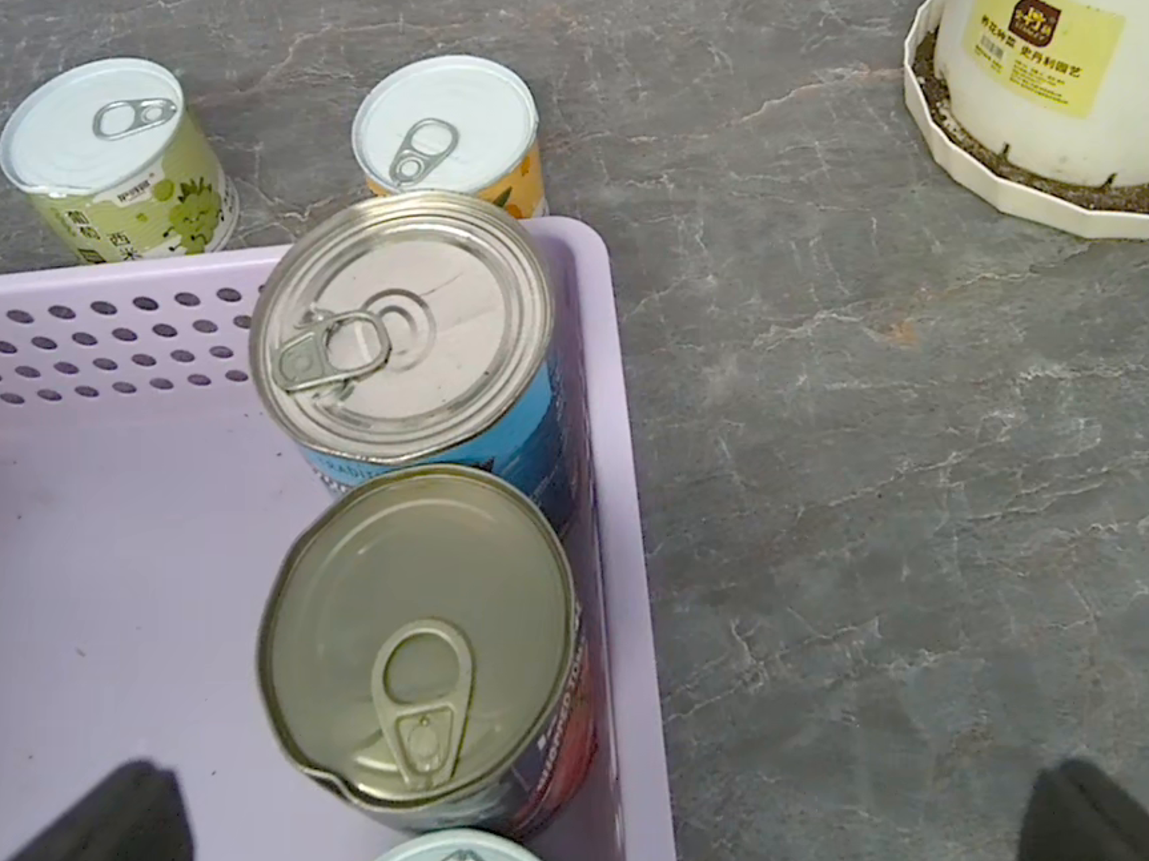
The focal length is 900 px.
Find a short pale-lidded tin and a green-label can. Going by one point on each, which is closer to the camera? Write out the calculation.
Short pale-lidded tin: at (424, 646), depth ~ 20.8 cm
Green-label can: at (113, 163), depth ~ 36.5 cm
Compare the depths: 20.8 < 36.5
Closer to the camera: short pale-lidded tin
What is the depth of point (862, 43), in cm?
47.3
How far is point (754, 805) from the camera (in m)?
0.281
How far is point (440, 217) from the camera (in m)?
0.268
